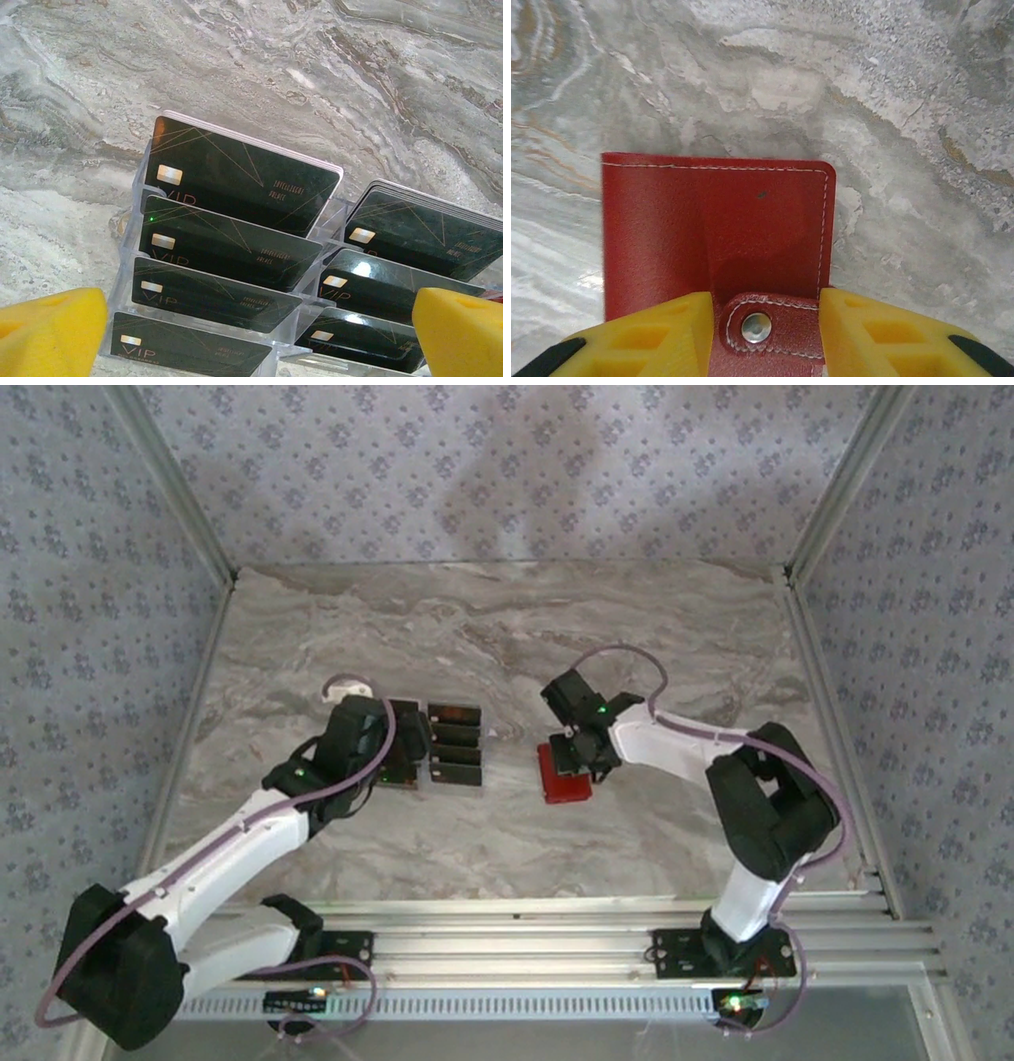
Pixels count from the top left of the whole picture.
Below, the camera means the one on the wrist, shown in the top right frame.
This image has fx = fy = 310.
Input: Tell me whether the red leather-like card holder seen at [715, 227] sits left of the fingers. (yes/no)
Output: yes
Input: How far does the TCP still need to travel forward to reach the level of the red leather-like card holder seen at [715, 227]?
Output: Close to 16 millimetres.
